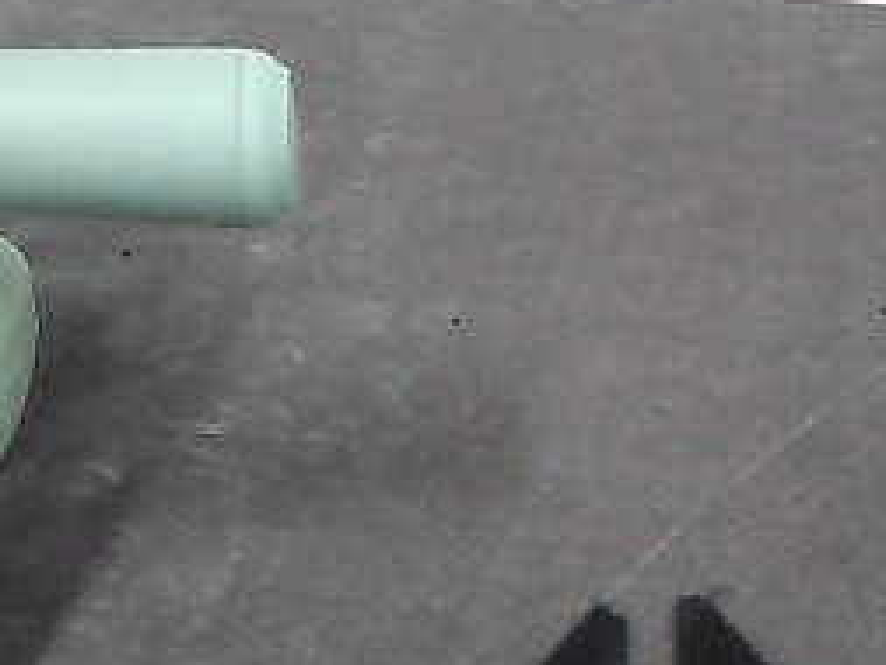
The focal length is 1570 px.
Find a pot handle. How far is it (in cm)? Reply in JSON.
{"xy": [57, 127], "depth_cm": 26.5}
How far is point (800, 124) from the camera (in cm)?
59.1
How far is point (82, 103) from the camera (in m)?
0.266
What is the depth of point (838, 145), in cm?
57.6
